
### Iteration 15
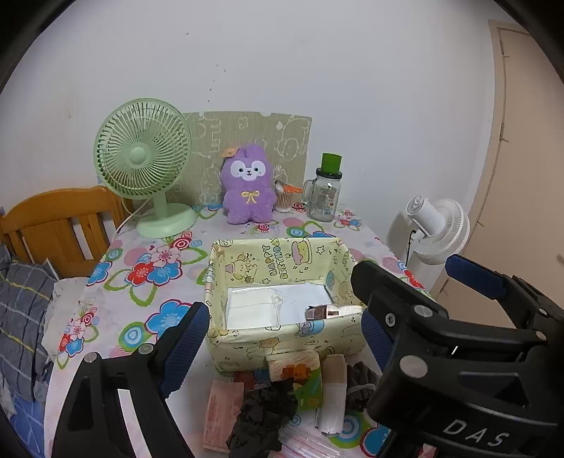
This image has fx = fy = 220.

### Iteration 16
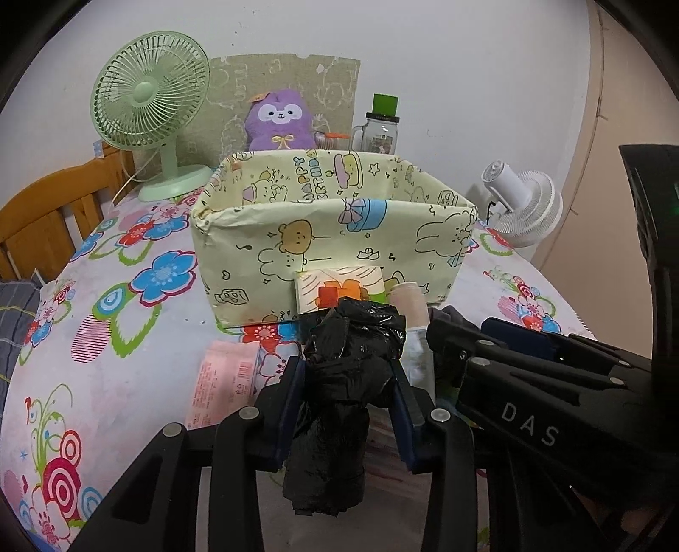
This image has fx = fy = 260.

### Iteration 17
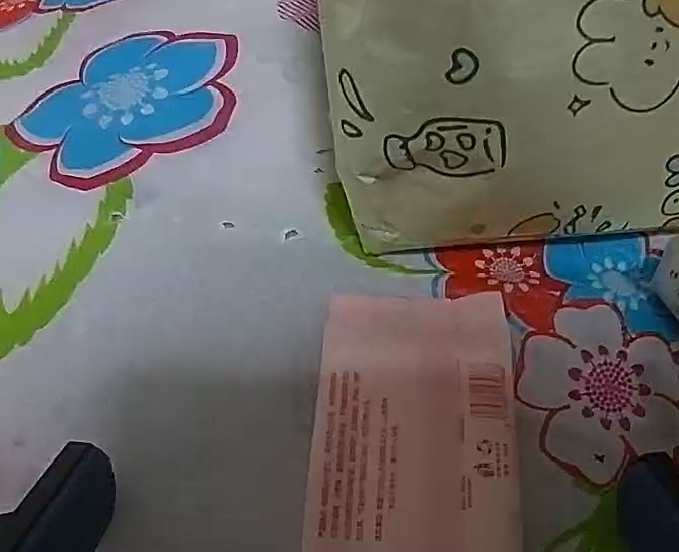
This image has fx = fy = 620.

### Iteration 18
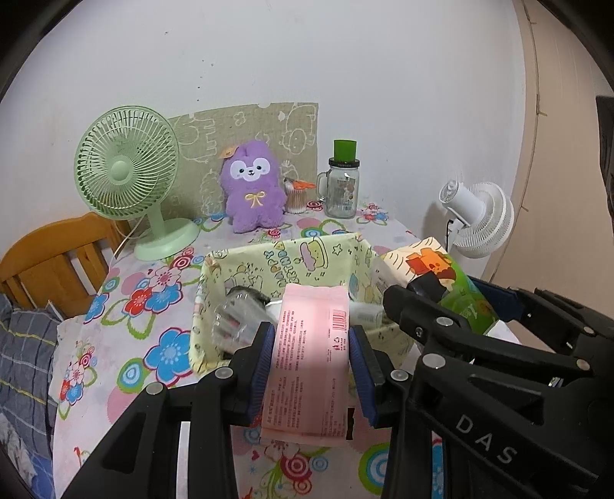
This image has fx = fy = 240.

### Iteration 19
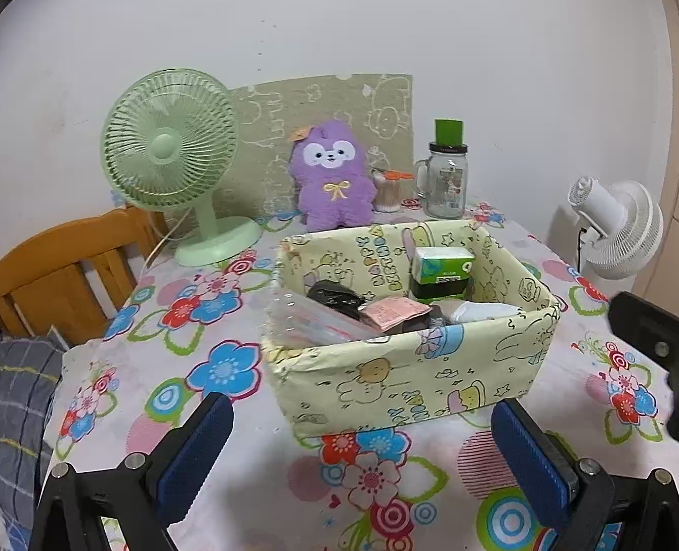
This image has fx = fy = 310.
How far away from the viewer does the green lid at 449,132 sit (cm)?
48.4 centimetres
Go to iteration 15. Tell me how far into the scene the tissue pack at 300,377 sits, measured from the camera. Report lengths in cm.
19.6 centimetres
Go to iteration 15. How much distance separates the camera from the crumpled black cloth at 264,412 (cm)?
15.2 centimetres
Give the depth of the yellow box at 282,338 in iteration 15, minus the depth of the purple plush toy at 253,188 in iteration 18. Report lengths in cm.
-28.2 centimetres
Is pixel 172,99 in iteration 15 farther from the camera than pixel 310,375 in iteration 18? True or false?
True
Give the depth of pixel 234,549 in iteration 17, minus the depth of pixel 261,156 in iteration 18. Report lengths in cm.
-39.6 centimetres
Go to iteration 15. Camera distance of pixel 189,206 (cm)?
57.3 centimetres
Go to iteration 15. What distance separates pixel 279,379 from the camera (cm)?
19.1 centimetres
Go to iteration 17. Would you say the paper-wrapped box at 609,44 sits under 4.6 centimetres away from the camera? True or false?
False
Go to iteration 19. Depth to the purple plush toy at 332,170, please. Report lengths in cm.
51.8 centimetres
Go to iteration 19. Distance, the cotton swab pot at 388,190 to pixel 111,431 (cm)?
57.8 centimetres
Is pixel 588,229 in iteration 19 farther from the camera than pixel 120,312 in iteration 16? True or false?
True
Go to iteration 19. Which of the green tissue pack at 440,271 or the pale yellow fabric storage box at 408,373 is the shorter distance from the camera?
The pale yellow fabric storage box
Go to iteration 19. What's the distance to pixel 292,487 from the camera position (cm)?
18.0 centimetres
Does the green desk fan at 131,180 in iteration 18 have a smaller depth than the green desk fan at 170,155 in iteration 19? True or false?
True
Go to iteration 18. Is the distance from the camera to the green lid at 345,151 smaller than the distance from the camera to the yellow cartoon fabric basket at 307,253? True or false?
False
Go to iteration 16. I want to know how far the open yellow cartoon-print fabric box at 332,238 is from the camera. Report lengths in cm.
15.4 centimetres
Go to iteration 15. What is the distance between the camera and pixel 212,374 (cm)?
22.7 centimetres
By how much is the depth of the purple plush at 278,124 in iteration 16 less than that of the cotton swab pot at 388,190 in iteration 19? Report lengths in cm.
16.0 centimetres
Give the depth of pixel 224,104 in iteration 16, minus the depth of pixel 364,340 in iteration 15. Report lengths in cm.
18.5 centimetres
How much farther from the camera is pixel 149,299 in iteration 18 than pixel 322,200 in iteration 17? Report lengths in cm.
17.2 centimetres
